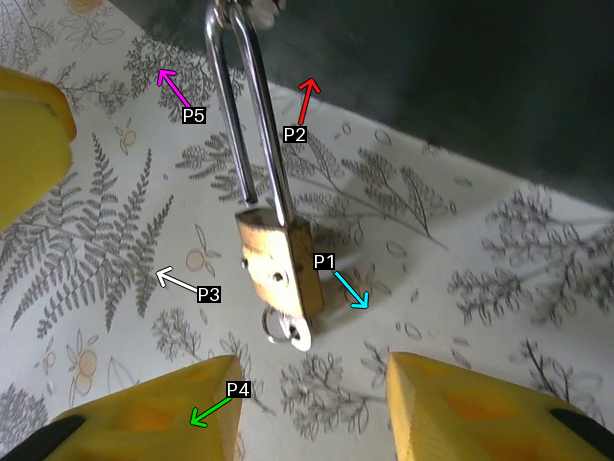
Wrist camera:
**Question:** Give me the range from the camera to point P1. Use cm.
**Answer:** 11.2 centimeters

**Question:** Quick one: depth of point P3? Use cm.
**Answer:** 14.8 centimeters

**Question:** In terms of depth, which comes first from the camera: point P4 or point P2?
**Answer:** point P4

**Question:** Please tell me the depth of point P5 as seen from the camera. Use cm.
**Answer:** 17.3 centimeters

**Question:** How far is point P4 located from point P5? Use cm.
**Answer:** 16.1 centimeters

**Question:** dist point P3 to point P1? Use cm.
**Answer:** 8.5 centimeters

